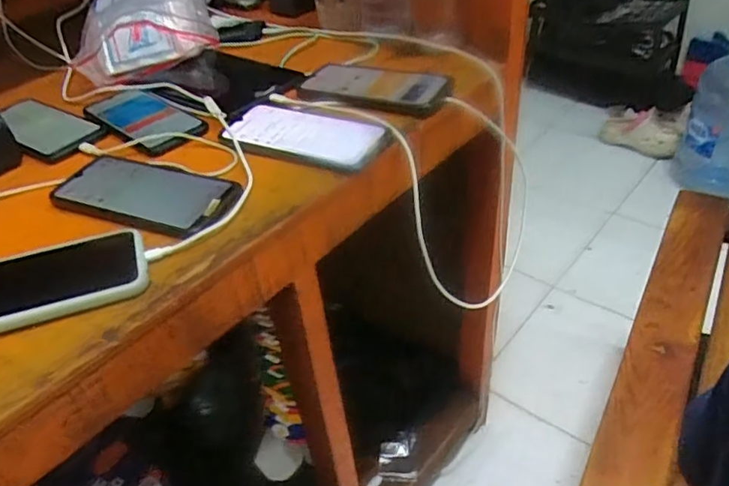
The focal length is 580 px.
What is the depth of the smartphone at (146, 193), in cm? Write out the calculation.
Opposite edges: (64, 181), (225, 213)
Physical size across the view ≈ 15.4 cm
Size in the image = √((225 - 64)² + (213 - 181)²) = 164 px
Depth = focal length · physical size / size in the image = 580 · 15.4 / 164 = 54.5 cm
